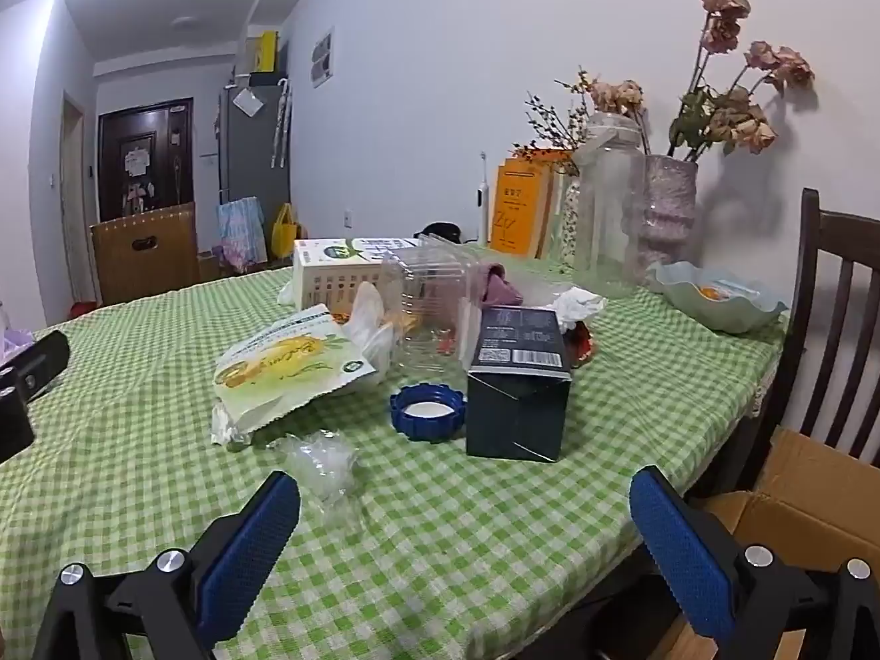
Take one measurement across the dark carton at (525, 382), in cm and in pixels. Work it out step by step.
True span ≈ 5.9 cm
Endpoints: (467, 379), (569, 386)
Span in the image = √((569 - 467)² + (386 - 379)²) = 102 px
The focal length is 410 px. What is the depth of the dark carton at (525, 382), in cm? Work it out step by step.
Depth = focal length · true span / span in the image = 410 · 5.9 / 102 = 23.7 cm
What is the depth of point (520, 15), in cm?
82.3
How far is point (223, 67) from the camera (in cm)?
312.0
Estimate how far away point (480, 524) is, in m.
0.20
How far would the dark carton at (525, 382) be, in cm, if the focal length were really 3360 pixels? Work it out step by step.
Depth = focal length · true span / span in the image = 3360 · 5.9 / 102 = 194.4 cm
